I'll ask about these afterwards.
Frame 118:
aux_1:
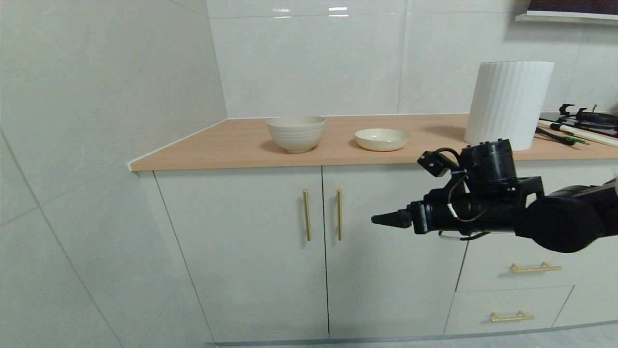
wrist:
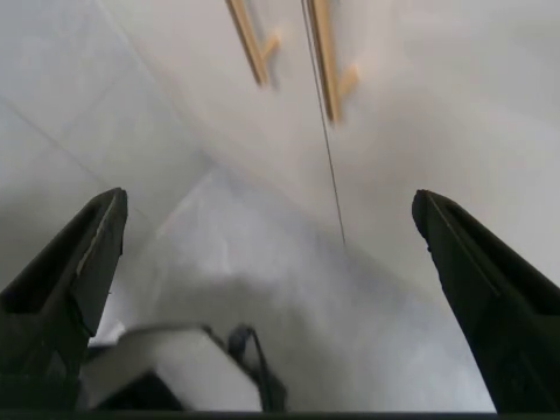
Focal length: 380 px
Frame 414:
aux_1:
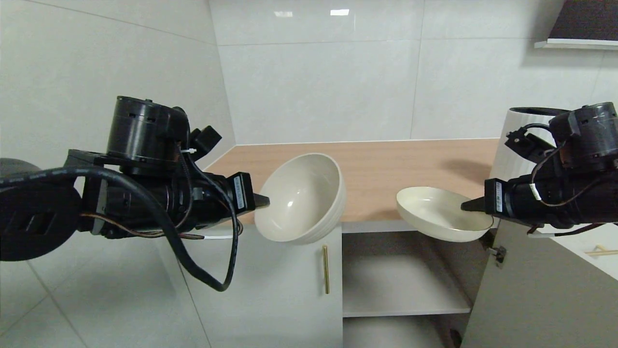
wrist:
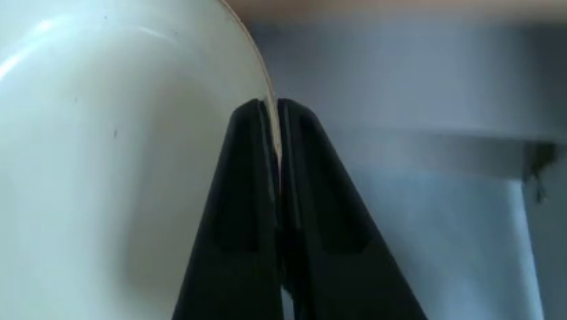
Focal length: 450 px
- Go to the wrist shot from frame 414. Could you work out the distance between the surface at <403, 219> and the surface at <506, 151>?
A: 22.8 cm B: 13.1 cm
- A
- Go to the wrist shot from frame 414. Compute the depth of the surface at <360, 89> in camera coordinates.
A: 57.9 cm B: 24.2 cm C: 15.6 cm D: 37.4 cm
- A
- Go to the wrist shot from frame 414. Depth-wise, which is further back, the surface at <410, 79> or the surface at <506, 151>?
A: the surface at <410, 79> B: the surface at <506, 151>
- B
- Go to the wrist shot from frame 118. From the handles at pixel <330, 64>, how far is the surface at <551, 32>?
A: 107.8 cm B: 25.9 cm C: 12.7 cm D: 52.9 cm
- C
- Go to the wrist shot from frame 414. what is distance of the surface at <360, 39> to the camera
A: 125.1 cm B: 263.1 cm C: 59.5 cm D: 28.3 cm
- C
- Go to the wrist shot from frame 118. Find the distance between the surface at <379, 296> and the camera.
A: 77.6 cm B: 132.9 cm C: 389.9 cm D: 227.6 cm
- A
